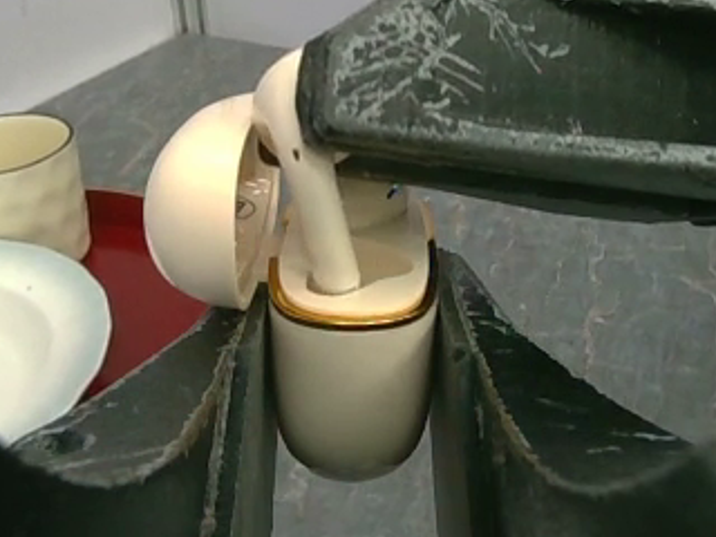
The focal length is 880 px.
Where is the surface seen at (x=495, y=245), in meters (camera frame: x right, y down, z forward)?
(0.092, -0.017, 0.589)

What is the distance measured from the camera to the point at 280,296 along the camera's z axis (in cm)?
11.2

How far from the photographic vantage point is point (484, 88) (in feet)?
0.352

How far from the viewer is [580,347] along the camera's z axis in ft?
1.642

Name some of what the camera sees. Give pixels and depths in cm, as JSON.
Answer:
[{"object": "cream charging case", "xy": [350, 385], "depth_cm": 11.0}]

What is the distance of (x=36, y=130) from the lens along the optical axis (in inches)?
22.08

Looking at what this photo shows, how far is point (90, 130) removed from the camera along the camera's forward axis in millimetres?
759

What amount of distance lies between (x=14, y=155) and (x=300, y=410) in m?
0.499

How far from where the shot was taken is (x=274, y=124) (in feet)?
0.359

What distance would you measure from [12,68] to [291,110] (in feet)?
2.601

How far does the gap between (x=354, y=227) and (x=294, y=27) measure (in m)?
0.859

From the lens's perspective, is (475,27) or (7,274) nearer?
(475,27)

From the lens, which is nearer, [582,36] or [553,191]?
[582,36]

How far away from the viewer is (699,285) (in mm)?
545

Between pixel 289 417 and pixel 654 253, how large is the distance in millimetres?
502

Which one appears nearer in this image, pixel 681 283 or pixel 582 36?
pixel 582 36

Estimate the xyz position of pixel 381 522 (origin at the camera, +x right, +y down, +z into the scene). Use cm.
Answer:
(1.1, 11.3, 40.9)

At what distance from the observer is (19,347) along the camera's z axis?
482mm
